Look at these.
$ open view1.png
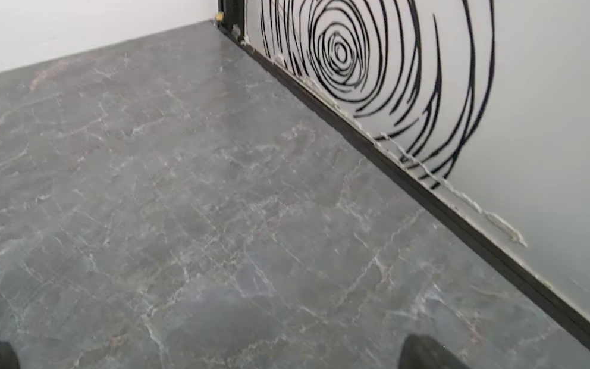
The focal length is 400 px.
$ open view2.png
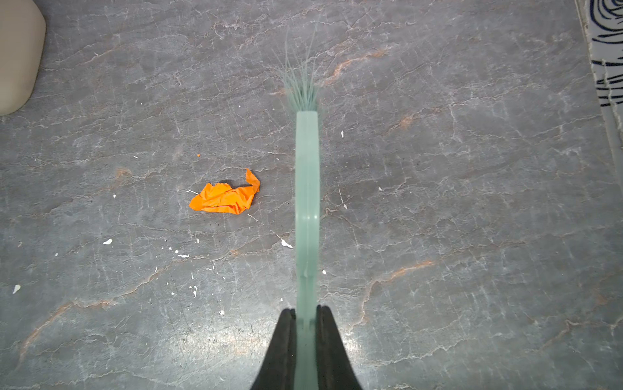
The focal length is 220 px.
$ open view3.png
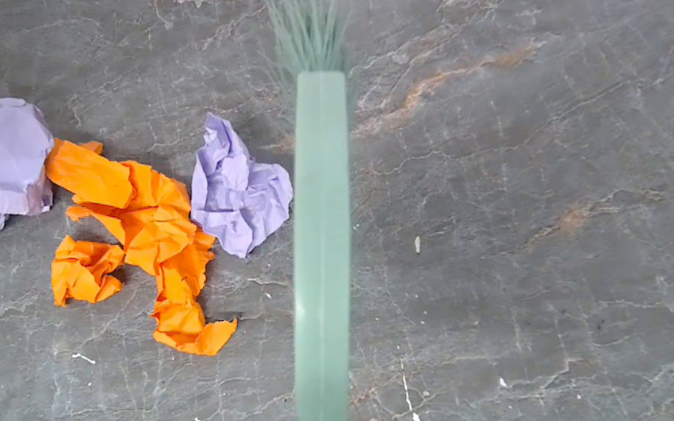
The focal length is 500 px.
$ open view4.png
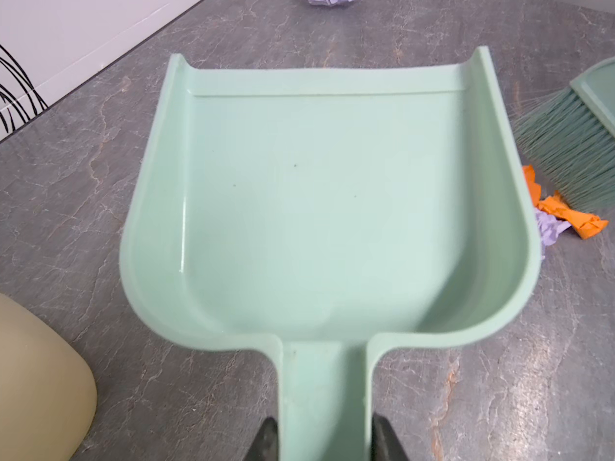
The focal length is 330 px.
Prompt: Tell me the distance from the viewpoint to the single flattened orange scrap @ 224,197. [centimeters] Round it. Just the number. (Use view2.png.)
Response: 27

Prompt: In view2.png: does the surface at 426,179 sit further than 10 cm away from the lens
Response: Yes

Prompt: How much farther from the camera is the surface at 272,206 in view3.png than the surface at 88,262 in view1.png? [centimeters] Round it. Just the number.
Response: 5

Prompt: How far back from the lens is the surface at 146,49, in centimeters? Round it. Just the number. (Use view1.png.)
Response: 44

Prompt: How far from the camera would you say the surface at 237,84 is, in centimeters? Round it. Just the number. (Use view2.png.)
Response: 30

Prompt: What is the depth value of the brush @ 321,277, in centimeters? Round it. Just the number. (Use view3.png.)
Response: 8

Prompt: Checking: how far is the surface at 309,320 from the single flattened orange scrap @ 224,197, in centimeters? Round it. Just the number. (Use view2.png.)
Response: 22

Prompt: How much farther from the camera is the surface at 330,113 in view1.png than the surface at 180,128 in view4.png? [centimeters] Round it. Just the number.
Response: 29

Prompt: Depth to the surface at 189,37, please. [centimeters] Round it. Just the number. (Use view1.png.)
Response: 46

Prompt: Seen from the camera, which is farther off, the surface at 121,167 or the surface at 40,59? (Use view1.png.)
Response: surface at 40,59

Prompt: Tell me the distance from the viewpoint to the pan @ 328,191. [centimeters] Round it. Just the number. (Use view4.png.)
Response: 14

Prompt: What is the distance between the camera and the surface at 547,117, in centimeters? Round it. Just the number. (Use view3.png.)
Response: 30

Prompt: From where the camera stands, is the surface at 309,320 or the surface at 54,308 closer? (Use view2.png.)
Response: surface at 309,320

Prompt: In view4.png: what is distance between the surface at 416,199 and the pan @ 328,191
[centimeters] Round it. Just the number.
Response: 4

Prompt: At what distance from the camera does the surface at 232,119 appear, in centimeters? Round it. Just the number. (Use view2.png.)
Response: 29

